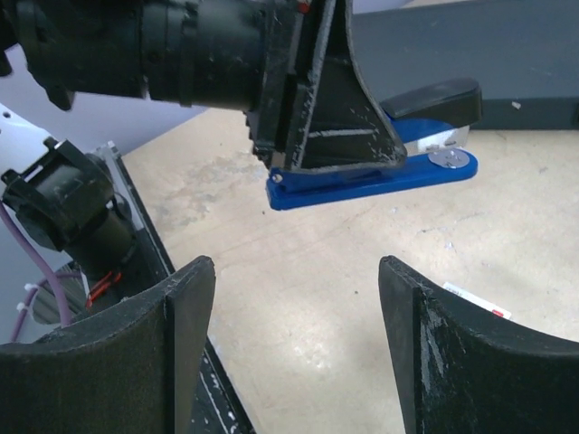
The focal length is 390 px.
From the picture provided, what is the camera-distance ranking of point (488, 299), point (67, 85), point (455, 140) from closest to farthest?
point (67, 85)
point (455, 140)
point (488, 299)

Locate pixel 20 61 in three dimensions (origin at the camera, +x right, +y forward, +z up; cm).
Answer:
(-37.5, 55.6, 21.7)

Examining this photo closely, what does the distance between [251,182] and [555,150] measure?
34.9 cm

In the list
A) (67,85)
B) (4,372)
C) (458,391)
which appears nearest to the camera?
(4,372)

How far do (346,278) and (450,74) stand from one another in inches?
11.61

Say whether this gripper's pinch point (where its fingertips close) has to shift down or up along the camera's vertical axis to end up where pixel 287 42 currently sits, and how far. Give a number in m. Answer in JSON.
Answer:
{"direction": "up", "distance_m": 0.095}

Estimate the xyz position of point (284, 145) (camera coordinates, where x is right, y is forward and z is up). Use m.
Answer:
(-0.002, 0.208, 0.038)

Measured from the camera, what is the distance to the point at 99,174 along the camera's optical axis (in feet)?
1.251

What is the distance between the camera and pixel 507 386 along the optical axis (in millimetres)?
57

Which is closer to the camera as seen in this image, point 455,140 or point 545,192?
point 455,140

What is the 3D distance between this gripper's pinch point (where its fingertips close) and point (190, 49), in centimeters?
11.0

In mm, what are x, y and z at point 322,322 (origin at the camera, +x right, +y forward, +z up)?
(29, 345, -93)

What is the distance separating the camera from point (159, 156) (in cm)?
62.0

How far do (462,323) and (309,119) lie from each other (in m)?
0.143

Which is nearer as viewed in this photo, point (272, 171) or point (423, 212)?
point (272, 171)

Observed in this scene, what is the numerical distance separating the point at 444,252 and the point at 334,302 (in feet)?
0.367

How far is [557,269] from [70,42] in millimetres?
368

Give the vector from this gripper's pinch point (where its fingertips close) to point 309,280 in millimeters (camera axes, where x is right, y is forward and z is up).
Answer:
(17, 229, -44)

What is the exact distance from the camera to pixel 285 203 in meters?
0.256

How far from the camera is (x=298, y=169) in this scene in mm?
218

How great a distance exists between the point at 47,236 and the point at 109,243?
0.072 metres

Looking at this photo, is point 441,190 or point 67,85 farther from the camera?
point 441,190

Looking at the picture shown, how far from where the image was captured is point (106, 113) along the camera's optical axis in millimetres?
651

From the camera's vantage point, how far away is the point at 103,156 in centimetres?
66.2

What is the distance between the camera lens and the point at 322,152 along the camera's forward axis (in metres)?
0.226

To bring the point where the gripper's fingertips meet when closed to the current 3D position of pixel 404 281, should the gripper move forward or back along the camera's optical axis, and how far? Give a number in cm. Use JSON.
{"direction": "back", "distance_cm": 3.6}

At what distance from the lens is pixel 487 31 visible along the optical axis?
1.730 feet
